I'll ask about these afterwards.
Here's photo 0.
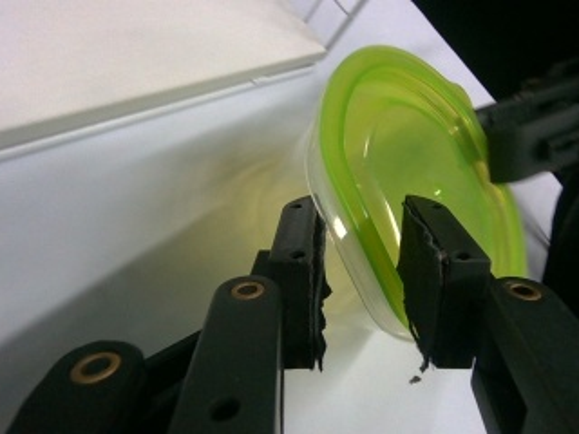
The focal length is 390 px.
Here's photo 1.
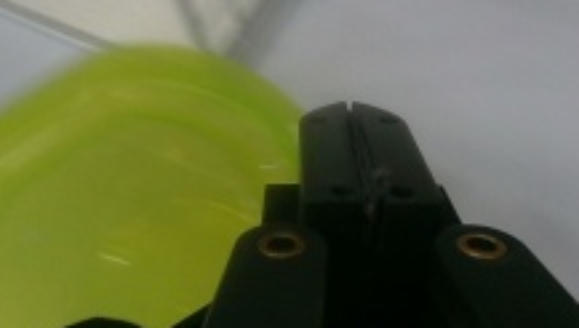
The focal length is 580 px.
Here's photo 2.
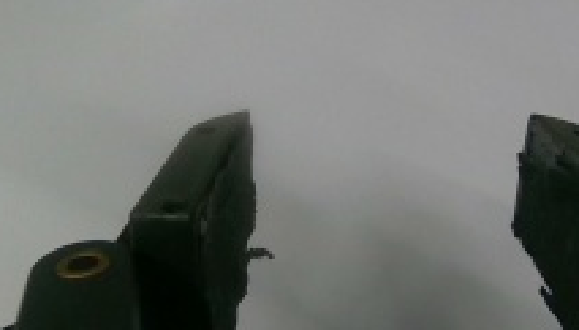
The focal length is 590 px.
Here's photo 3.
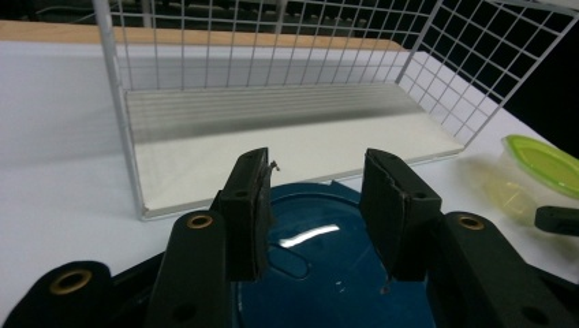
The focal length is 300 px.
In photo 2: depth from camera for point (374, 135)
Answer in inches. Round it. 7
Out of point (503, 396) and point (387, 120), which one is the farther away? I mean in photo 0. point (387, 120)
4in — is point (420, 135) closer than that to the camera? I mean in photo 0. No
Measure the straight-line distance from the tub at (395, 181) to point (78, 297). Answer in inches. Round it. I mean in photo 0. 5
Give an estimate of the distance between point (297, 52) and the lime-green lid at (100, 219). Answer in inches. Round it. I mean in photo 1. 4
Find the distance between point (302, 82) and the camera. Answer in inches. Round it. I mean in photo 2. 7
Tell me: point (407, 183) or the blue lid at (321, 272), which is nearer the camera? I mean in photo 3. point (407, 183)
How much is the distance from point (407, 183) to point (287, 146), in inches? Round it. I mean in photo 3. 9
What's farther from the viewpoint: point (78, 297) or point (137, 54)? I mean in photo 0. point (137, 54)
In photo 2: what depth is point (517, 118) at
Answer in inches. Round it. 7
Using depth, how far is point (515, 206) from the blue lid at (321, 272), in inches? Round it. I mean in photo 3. 12
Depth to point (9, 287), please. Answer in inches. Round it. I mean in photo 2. 6
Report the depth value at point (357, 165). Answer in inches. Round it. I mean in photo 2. 7
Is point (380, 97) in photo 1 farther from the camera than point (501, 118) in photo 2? Yes
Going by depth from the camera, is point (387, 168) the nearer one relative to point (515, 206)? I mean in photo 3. Yes
